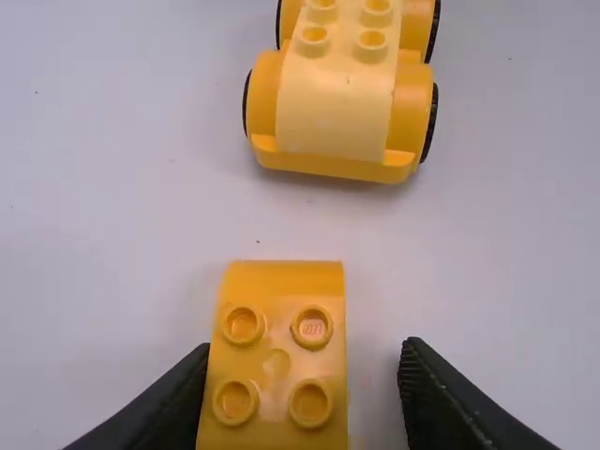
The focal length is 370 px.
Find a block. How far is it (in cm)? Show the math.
Pixel: (277, 376)
Edge pixels: (208, 355), (345, 355)
Size in pixels = 345 - 208 = 137 px
Real size ~ 3.1 cm
Distance = focal length * real size / size in pixels = 370 * 3.1 / 137 = 8.4 cm
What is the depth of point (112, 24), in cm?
18.0
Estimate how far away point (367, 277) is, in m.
0.115
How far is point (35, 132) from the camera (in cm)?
14.8
